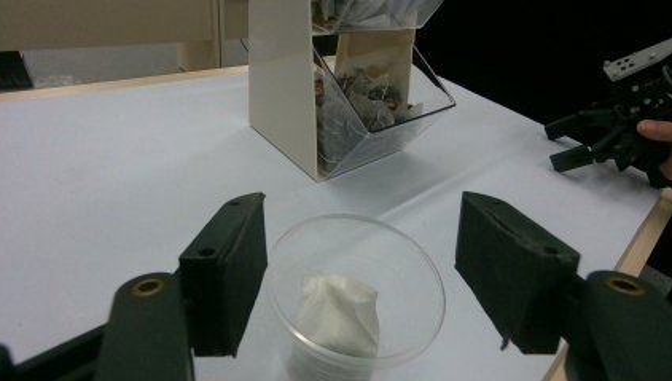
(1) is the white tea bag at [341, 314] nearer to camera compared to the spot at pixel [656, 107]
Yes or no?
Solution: Yes.
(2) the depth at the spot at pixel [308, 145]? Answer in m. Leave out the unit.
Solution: 0.324
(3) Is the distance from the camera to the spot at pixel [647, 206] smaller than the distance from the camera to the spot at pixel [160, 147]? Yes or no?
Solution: No.
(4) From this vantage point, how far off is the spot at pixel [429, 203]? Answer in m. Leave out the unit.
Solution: 0.337
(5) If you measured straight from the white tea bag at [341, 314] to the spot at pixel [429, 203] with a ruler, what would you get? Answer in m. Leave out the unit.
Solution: 0.209
